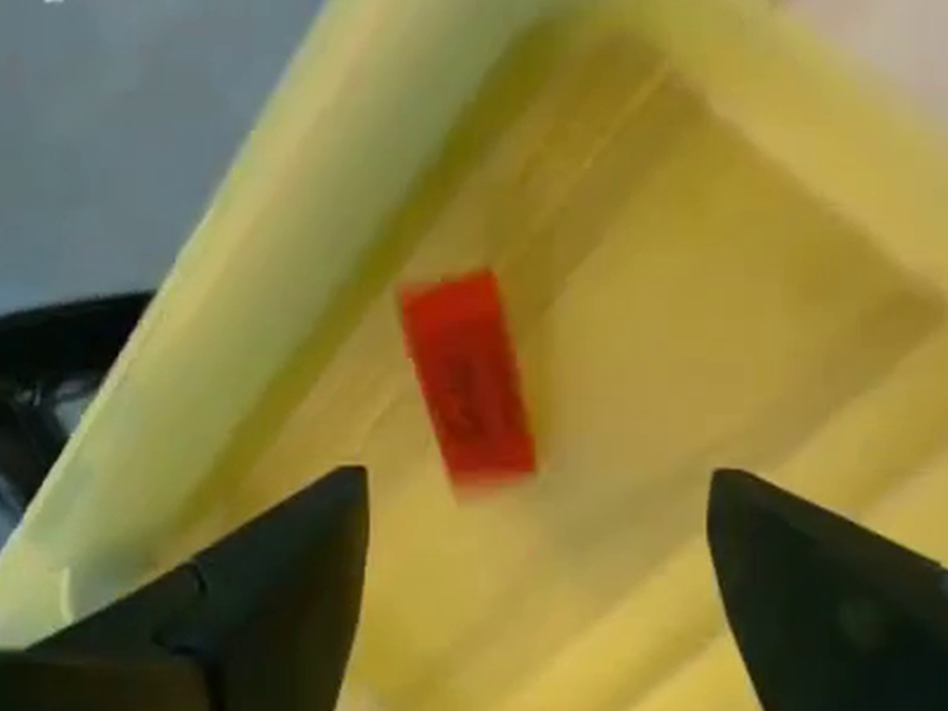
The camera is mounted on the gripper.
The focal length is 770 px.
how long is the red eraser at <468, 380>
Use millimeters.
46mm.
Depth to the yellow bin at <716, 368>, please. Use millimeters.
155mm.
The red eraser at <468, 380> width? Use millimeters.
20mm.
